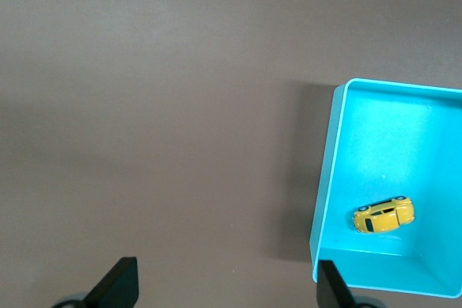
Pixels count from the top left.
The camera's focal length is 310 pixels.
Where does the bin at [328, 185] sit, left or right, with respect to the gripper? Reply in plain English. The answer is right.
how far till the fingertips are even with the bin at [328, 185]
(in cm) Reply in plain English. 28.0 cm or so.
